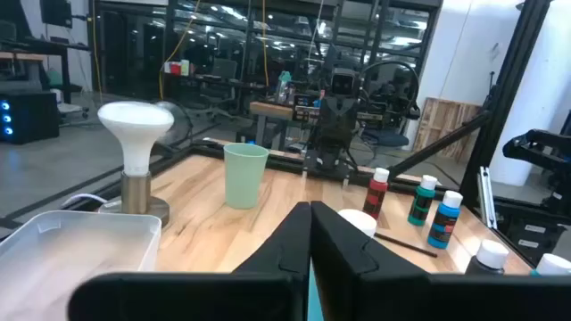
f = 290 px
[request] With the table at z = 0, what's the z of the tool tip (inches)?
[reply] The drop is 8.3 inches.
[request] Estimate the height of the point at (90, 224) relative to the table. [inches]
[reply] It's 2.4 inches up.
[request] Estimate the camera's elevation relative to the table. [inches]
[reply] The camera is at 10.4 inches.
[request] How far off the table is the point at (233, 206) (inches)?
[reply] It's 0.0 inches up.
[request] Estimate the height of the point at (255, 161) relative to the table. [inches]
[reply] It's 3.8 inches up.
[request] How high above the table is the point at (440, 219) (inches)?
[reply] It's 2.1 inches up.
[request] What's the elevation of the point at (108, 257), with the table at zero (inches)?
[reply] Its height is 0.6 inches.
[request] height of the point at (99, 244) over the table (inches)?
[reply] Its height is 1.3 inches.
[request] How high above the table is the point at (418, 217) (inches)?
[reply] It's 0.6 inches up.
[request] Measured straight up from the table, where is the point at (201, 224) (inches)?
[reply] Its height is 0.0 inches.
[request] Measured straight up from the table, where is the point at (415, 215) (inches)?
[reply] Its height is 0.7 inches.
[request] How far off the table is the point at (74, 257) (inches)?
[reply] It's 0.6 inches up.
